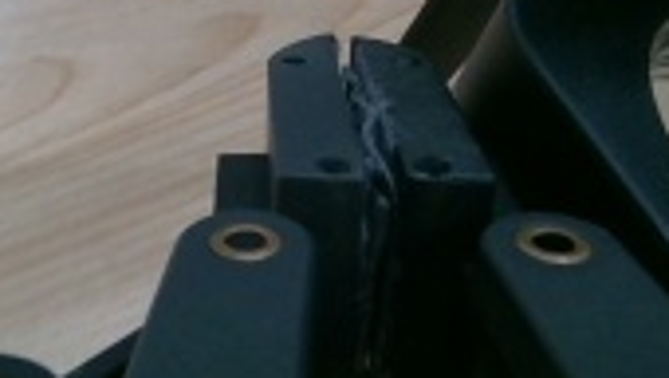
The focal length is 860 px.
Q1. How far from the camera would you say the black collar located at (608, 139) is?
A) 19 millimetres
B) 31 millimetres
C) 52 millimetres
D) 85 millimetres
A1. D) 85 millimetres

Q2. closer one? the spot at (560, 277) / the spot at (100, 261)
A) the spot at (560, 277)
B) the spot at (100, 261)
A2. A) the spot at (560, 277)

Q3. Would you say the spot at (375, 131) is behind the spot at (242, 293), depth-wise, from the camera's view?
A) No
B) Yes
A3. B) Yes

